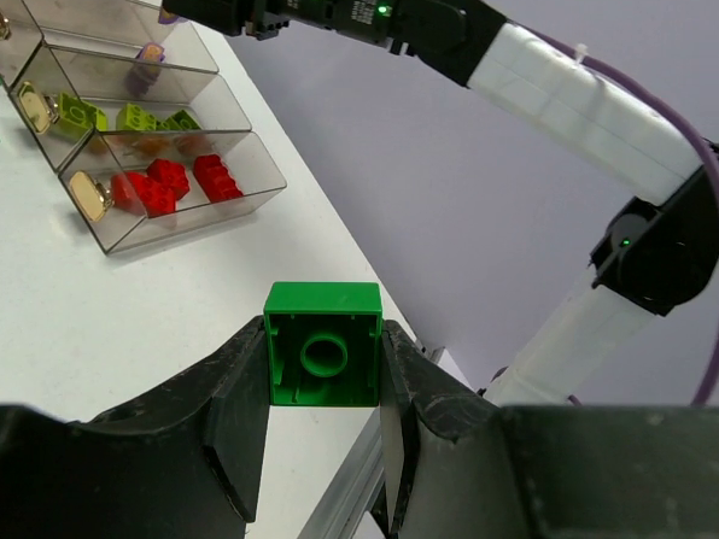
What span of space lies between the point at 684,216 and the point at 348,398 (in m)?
0.335

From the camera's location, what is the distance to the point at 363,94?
0.750m

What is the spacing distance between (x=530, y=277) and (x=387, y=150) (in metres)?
0.301

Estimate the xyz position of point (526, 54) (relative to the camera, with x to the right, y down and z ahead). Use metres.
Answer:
(0.127, -0.163, 0.363)

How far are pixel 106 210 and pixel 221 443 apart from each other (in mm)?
341

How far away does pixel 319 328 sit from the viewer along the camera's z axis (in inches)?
5.28

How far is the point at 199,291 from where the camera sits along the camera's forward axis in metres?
0.455

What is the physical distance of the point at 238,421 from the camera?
0.093 m

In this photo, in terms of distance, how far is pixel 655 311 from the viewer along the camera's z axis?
39.1 cm

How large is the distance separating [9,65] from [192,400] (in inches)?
17.05

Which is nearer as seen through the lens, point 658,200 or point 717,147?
point 717,147

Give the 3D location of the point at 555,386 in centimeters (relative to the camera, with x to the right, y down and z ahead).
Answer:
(18.8, 11.3, 45.8)

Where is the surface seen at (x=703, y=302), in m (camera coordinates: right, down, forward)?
(0.475, 0.045, 0.662)

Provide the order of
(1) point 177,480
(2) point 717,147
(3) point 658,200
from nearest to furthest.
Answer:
1. (1) point 177,480
2. (2) point 717,147
3. (3) point 658,200

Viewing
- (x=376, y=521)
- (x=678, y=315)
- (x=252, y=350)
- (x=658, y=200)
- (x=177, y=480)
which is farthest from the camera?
(x=678, y=315)

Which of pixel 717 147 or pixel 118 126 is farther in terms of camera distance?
pixel 118 126

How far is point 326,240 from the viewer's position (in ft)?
2.289

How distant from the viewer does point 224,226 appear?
53.1 centimetres

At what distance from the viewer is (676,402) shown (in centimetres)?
71.0

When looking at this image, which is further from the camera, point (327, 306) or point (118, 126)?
point (118, 126)

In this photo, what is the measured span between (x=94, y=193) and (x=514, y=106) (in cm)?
33.6

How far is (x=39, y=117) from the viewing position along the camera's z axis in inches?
14.06

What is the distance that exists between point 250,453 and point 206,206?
364 mm
